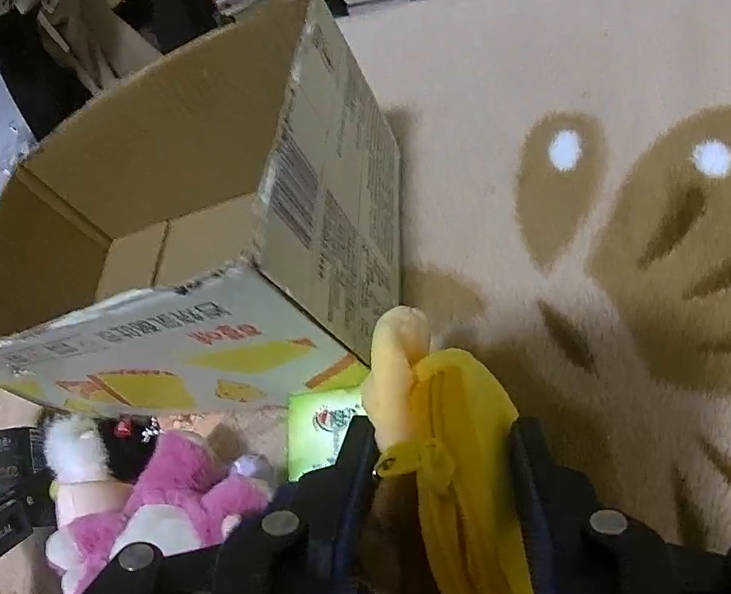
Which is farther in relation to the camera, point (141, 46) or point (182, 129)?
point (141, 46)

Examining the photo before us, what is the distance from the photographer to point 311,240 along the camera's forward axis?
0.142 meters

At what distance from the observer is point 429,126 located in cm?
27.4

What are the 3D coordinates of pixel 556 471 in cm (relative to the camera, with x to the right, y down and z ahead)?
(3.6, 3.4, 8.5)

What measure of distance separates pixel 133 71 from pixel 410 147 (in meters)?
1.040

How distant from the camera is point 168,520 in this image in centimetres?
16.7

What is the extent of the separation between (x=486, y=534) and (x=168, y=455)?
15.6 cm

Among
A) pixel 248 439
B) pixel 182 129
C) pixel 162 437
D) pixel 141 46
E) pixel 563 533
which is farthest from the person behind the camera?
pixel 141 46

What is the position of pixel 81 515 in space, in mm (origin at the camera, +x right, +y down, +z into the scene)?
(-132, 95, 177)

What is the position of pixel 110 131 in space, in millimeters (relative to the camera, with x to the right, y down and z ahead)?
(-155, -96, 250)

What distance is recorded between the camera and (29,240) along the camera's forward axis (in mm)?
276

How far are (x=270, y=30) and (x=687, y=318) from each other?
21.9cm

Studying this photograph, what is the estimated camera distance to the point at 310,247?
0.142 metres

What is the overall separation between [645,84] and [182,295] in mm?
255

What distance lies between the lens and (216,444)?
233 millimetres

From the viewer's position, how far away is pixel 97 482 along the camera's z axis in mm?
192

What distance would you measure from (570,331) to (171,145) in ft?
0.774

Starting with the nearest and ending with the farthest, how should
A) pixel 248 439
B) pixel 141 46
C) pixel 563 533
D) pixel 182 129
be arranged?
pixel 563 533 < pixel 248 439 < pixel 182 129 < pixel 141 46

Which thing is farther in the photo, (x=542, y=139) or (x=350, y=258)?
(x=542, y=139)

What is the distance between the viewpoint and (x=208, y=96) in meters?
0.232

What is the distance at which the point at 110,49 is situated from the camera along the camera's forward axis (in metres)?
0.930

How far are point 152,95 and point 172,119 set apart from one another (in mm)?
19

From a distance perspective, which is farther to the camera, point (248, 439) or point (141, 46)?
point (141, 46)
